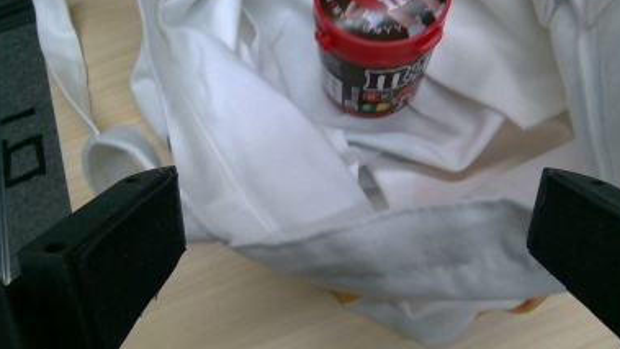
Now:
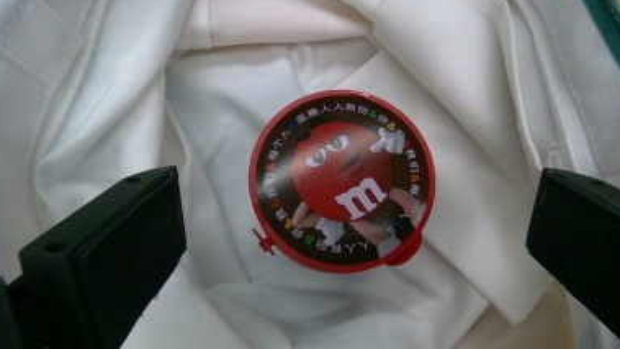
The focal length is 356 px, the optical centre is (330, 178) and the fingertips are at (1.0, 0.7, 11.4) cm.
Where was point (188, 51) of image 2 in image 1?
out of view
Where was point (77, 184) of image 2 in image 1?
[187, 28]
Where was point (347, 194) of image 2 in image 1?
out of view
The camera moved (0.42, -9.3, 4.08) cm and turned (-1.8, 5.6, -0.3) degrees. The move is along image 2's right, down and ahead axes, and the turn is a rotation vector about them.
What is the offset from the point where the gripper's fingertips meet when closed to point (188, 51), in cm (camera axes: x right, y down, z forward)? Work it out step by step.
Match in image 1: out of view, so can't triangulate
Depth ≈ 20.6 cm
Right of the camera = (x − centre x) × depth ÷ focal length = (188 − 330) × 20.6 ÷ 356 = -8.2 cm
Down from the camera = (y − centre y) × depth ÷ focal length = (51 − 178) × 20.6 ÷ 356 = -7.3 cm
From the fingertips = (right, down, depth) − fingertips = (-8.2, -7.3, 20.6) − (1.0, 0.7, 11.4) = (-9.2, -8.0, 9.2) cm
Is that point where the fingertips would close? no
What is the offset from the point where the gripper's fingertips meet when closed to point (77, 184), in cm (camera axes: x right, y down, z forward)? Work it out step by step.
Match in image 1: (187, 28)
Lens distortion: small
With the camera's turn undone = (187, 28) rotated by (1.8, -5.6, 0.3) degrees = (143, 6)
Parallax in y = 6 − 184 = -178 px
Pixels from centre = 6 − 178 = -172 px
Depth = (focal length × move down − pixels from centre × move ahead) ÷ parallax = (356 × (-9.3) − (-172) × 4.08) ÷ (-178) = (-3310.8 − (-701.76)) ÷ (-178) = -2609.04 ÷ (-178) = 14.7 cm
Right of the camera ≈ -10.6 cm
Down from the camera ≈ 0.2 cm
From the fingertips = (right, down, depth) − fingertips = (-10.6, 0.2, 14.7) − (1.0, 0.7, 11.4) = (-11.6, -0.5, 3.3) cm
Is that point where the fingertips would close? no
